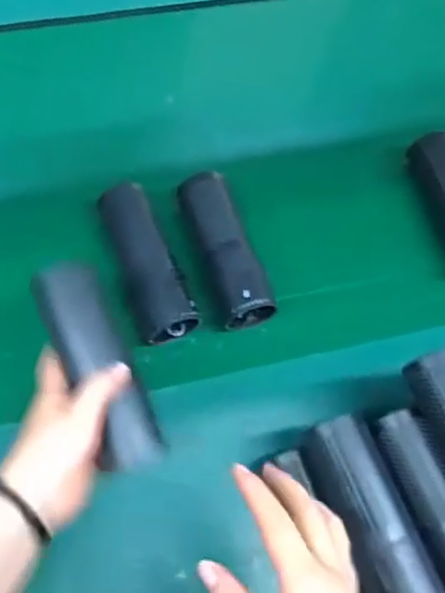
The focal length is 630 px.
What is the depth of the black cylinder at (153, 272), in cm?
64.3
